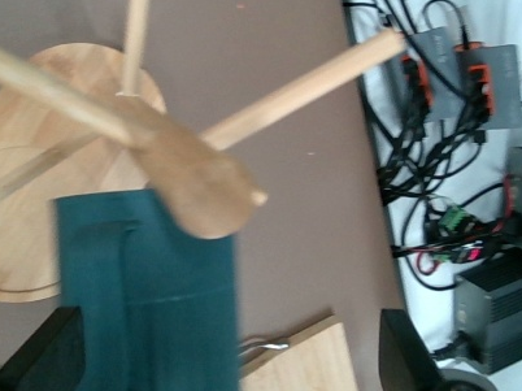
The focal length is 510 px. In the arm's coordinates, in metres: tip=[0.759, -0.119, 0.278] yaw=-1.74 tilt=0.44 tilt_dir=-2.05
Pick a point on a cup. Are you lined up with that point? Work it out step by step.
Cup: pixel (148, 318)
Spot straight below the gripper: (218, 320)
Offset right in the picture ≈ -0.024 m
Offset up in the picture ≈ 0.007 m
Picture right, in the arm's axes = (cos(yaw), sin(yaw)) = (cos(-1.74), sin(-1.74)) = (-0.168, -0.986)
Picture up, in the arm's axes = (-sin(yaw), cos(yaw)) = (0.986, -0.168)
Move = offset right × picture right + offset up × picture up = -0.024 × (-0.168, -0.986) + 0.007 × (0.986, -0.168) = (0.011, 0.022) m
Target = tip + move = (0.759, -0.119) + (0.011, 0.022) = (0.770, -0.097) m
Length of the move = √(0.011² + 0.022²) = 0.025 m
Lined up (within 0.02 m)? 0.025 ≥ 0.02, so no
